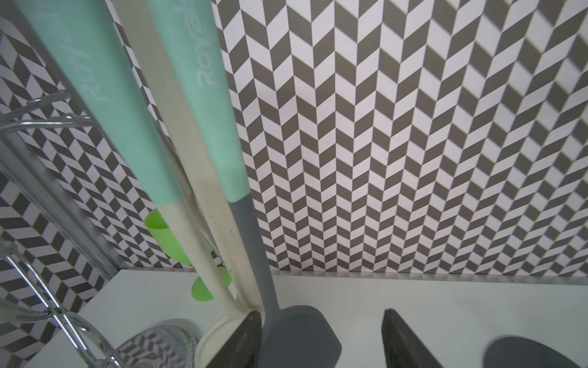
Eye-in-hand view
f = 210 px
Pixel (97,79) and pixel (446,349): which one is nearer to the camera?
pixel (97,79)
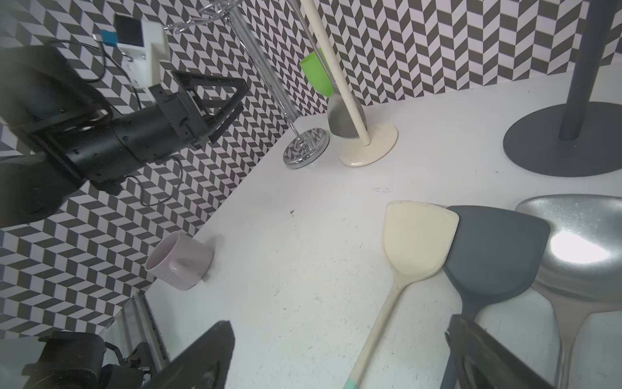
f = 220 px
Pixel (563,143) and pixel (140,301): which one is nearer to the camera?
pixel (563,143)
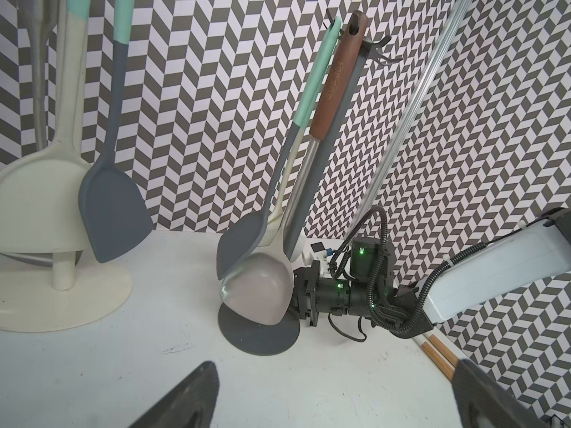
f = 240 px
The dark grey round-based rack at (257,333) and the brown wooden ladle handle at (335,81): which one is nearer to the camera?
brown wooden ladle handle
